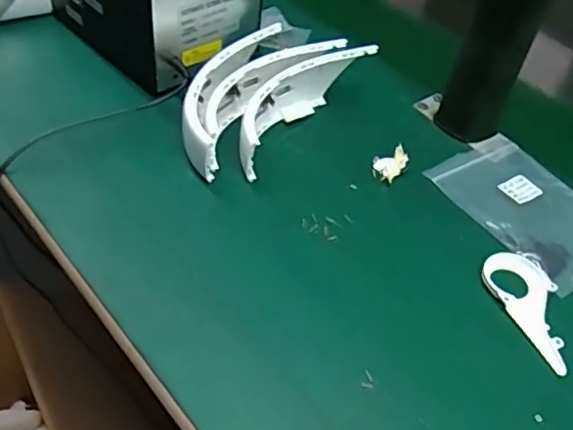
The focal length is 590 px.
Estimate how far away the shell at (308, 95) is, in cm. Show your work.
Edges: (374, 44), (246, 179)
Physical span ≈ 16.2 cm
Span in pixels = √((374 − 246)² + (179 − 44)²) = 186 px
Depth = focal length × physical span / span in pixels = 590 × 16.2 / 186 = 51.4 cm
